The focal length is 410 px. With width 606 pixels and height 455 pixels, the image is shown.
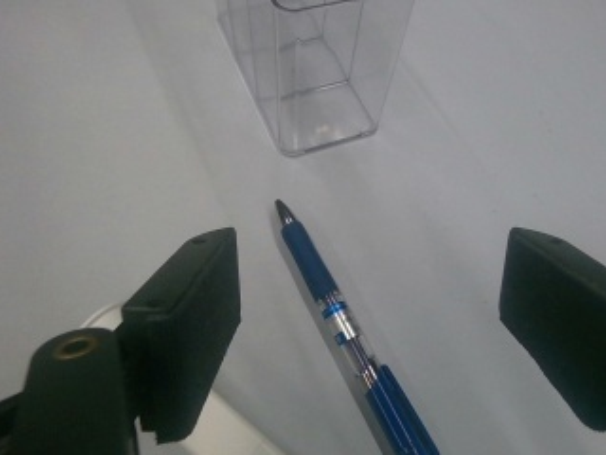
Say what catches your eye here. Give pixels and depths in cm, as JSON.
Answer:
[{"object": "organizer", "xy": [313, 65], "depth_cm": 17.0}, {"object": "pen", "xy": [343, 332], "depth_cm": 17.1}]

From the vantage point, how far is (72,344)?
0.218 ft

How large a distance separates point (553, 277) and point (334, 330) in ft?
0.365

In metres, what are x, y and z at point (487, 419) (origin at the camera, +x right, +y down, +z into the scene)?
(0.076, 0.079, 0.165)

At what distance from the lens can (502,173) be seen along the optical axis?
0.225 m

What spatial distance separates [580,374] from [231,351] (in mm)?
135

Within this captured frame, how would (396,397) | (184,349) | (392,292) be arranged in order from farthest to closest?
(392,292), (396,397), (184,349)

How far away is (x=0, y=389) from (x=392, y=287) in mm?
165

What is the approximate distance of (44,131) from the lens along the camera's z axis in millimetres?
224

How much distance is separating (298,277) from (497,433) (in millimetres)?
106

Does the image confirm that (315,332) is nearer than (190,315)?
No

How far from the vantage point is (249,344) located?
0.580 feet

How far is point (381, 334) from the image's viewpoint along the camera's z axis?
0.180 m

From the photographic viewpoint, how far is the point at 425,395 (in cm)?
16.9

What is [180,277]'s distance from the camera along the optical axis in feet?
0.246

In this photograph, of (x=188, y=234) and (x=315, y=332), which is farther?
(x=188, y=234)

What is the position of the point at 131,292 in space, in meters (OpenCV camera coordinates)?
(-0.075, 0.029, 0.185)

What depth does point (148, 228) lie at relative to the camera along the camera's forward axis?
0.658 feet
